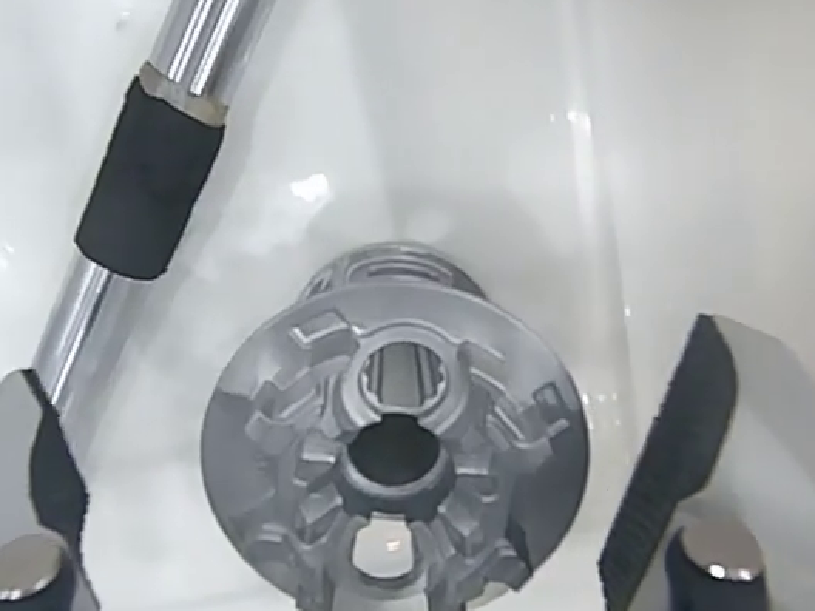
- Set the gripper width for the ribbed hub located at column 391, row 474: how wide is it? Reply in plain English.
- Something like 2.3 in.
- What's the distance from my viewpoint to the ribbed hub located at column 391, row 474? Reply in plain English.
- Estimated at 4.3 in.
